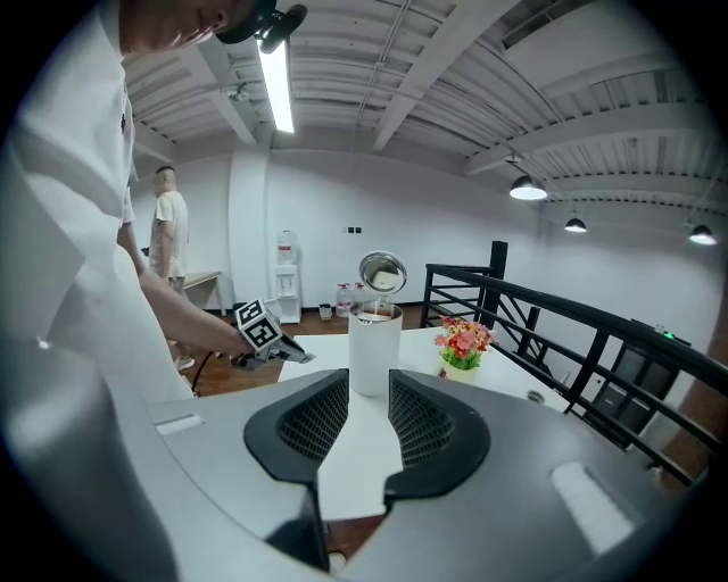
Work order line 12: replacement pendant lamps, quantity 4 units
How far from the camera would you say the spot at (x=338, y=323) is?
8.5 ft
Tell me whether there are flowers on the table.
Yes, there are colorful flowers on the table.
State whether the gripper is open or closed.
The gripper is open.
the depth at the spot at (x=470, y=240)?
10.7 ft
Which is nearest the camera out of the point at (x=377, y=350) and the spot at (x=274, y=198)?
the point at (x=377, y=350)
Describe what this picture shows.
A wide-angle view past two black gripper fingers shows a white cylindrical container with its shiny lid raised on a white table, beside a pot of colorful flowers, with two people on the left and a black railing on the right.
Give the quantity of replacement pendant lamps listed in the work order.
4 units
